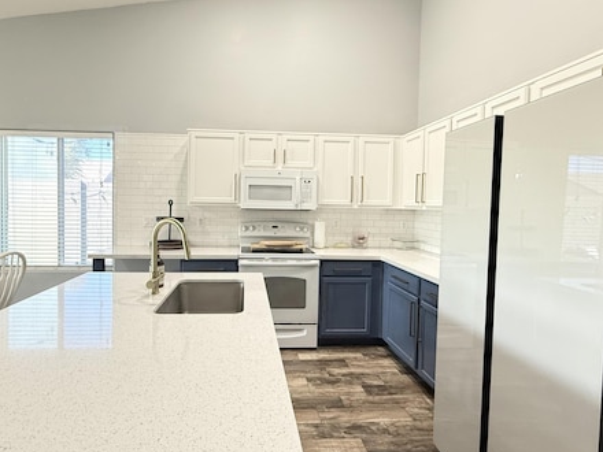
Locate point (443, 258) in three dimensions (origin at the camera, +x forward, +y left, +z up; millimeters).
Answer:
(2182, -709, -162)

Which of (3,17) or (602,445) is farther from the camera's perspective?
(3,17)

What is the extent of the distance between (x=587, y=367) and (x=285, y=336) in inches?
107

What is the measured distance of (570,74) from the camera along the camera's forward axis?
2059 millimetres

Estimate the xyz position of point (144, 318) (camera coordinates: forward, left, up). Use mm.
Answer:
(1378, 527, -309)

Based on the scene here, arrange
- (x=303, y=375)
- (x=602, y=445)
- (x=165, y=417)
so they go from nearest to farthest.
(x=165, y=417), (x=602, y=445), (x=303, y=375)

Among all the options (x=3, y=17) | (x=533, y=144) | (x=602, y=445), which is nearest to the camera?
(x=602, y=445)

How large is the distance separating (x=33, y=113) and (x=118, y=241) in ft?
4.97

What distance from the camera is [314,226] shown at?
438 centimetres

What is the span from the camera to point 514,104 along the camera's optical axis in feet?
8.27

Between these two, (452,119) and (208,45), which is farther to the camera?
(208,45)

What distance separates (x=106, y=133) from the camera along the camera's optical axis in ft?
13.4

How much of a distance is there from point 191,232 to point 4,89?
7.48 feet

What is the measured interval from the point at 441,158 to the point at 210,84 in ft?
7.79

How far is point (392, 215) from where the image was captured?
454 centimetres

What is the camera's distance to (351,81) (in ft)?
14.5

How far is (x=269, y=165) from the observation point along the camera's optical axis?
4004mm

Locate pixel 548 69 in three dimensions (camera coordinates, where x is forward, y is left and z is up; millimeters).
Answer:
(2589, -1461, 934)

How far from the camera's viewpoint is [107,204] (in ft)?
13.8

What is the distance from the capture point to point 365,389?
120 inches

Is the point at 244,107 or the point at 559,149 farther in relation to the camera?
the point at 244,107

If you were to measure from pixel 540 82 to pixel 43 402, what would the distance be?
8.25ft

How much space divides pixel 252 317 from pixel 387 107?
141 inches
